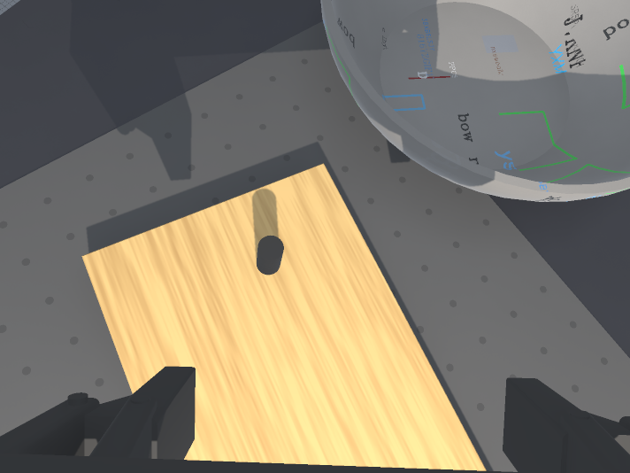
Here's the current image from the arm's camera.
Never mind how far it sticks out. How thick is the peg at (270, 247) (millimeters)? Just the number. 12
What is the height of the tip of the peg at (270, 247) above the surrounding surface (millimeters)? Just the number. 25
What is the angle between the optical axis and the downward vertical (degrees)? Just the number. 21
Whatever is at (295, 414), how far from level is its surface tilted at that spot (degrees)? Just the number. 0
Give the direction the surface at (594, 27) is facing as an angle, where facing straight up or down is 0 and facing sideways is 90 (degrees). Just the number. 49
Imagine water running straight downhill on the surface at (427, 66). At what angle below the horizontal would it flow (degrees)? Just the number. 0
